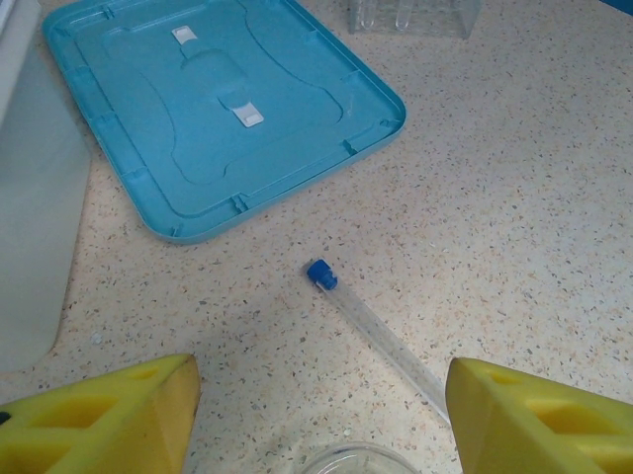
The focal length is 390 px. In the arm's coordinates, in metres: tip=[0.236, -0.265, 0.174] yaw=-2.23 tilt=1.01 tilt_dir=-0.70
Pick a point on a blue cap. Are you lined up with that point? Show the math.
Blue cap: at (319, 272)
Going straight down, the gripper lands at: (308, 428)
Gap right in the picture ~ 0.005 m
Gap up in the picture ~ 0.098 m
Picture right, in the arm's axes = (cos(yaw), sin(yaw)) = (cos(-2.23), sin(-2.23)) = (-0.612, -0.790)
Picture up, in the arm's axes = (-sin(yaw), cos(yaw)) = (0.790, -0.612)
Move = gap right * picture right + gap up * picture up = 0.005 * (-0.612, -0.790) + 0.098 * (0.790, -0.612) = (0.074, -0.064) m
Target = tip + move = (0.236, -0.265) + (0.074, -0.064) = (0.310, -0.329) m
Length of the move = sqrt(0.074**2 + (-0.064)**2) = 0.098 m
Lined up (within 0.02 m)? 0.098 >= 0.02, so no
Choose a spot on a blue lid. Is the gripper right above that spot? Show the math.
Blue lid: at (221, 106)
Going straight down, the gripper lands at: (308, 428)
Gap right in the picture ~ -0.085 m
Gap up in the picture ~ 0.265 m
Picture right, in the arm's axes = (cos(yaw), sin(yaw)) = (cos(-2.23), sin(-2.23)) = (-0.612, -0.790)
Picture up, in the arm's axes = (-sin(yaw), cos(yaw)) = (0.790, -0.612)
Move = gap right * picture right + gap up * picture up = -0.085 * (-0.612, -0.790) + 0.265 * (0.790, -0.612) = (0.261, -0.095) m
Target = tip + move = (0.236, -0.265) + (0.261, -0.095) = (0.497, -0.360) m
Length of the move = sqrt(0.261**2 + (-0.095)**2) = 0.278 m
Lined up (within 0.02 m)? 0.278 >= 0.02, so no
